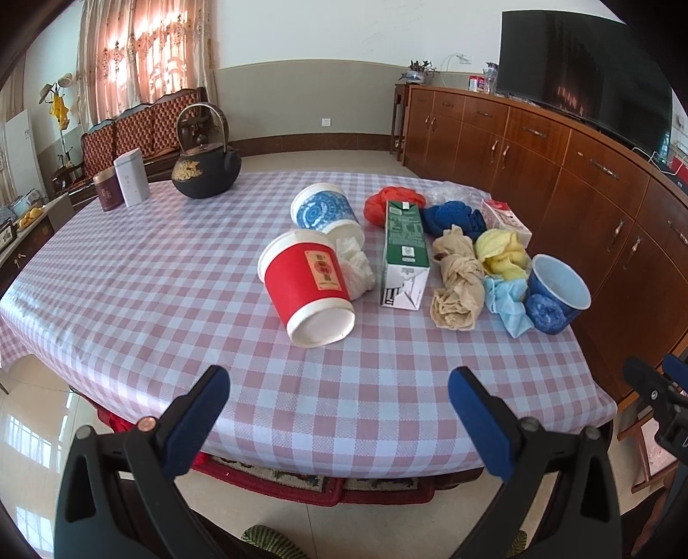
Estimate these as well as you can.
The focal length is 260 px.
> Would the red paper cup make it through a 1.4 in-wide passage? Return JSON.
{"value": false}
> Give me the longest visible dimension of the red paper cup. Give it in inches. No need to be exact. Return JSON.
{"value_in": 4}
> What is the distance between the camera and the red paper cup? Give it in inches. No need to be exact. Return JSON.
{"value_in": 8}
> How far into the scene is the green milk carton, counting from the camera? Give it in inches. No need to be exact. Return JSON.
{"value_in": 8}
